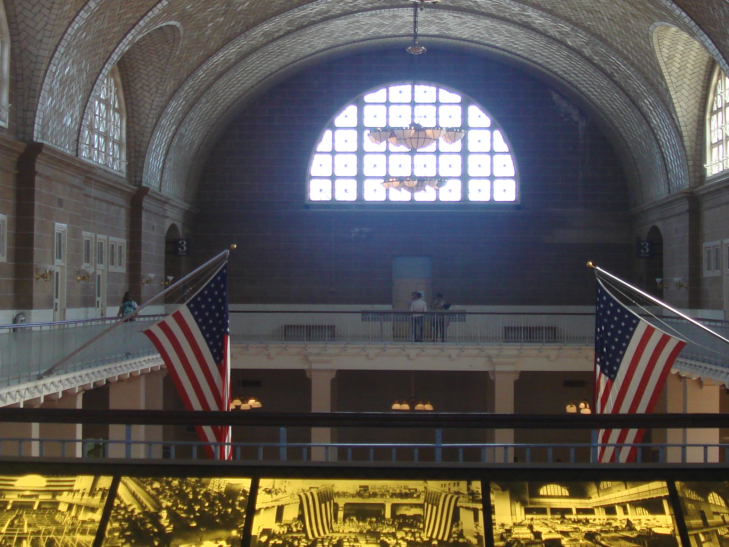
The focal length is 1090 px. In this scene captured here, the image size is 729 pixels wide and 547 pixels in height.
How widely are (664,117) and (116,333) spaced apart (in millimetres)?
16593

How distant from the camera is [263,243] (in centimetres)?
3612

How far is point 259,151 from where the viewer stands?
35996 mm

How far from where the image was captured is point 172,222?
3377 cm

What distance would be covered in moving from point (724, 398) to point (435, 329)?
7.29 meters

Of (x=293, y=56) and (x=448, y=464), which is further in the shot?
(x=293, y=56)

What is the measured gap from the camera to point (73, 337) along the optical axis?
19619 millimetres

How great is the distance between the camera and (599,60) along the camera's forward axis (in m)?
31.4

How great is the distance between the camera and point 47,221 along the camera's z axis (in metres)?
22.7

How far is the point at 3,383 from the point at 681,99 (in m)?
20.0

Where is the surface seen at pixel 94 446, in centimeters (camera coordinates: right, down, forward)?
(-613, 393, 2484)

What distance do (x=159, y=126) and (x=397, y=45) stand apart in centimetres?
955

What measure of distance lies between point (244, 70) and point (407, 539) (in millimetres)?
30210

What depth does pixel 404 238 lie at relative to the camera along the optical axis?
118 feet

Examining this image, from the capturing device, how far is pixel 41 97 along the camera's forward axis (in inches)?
843

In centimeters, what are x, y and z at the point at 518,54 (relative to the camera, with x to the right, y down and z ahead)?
(492, -699, 3485)

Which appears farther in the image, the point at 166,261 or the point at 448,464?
the point at 166,261

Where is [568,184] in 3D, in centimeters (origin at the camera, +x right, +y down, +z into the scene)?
(670, -294, 3603)

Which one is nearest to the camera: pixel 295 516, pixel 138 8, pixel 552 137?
pixel 295 516

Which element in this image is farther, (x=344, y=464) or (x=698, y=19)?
(x=698, y=19)

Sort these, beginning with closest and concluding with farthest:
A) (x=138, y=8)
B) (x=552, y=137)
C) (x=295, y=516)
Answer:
1. (x=295, y=516)
2. (x=138, y=8)
3. (x=552, y=137)

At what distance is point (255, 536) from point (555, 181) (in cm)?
3304

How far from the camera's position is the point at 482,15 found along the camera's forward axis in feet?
105
